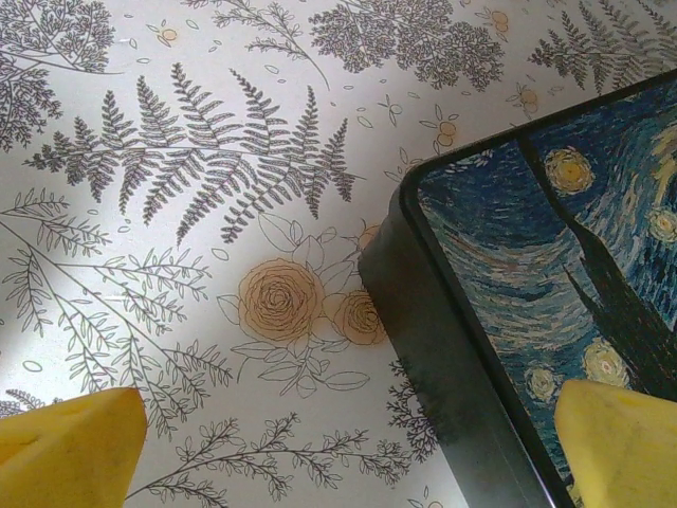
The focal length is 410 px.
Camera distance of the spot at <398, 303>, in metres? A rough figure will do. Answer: The distance between the lens and the spot at <398, 303> is 0.17 metres.
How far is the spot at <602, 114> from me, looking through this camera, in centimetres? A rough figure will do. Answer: The spot at <602, 114> has a depth from the camera of 15 centimetres.
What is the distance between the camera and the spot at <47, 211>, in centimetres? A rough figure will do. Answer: From the viewpoint of this photo, the spot at <47, 211> is 19 centimetres away.
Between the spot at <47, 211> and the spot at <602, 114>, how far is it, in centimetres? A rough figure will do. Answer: The direct distance between the spot at <602, 114> and the spot at <47, 211> works out to 24 centimetres.
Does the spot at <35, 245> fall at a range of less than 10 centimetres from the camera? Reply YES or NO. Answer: NO
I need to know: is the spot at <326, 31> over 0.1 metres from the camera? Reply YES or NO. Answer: YES
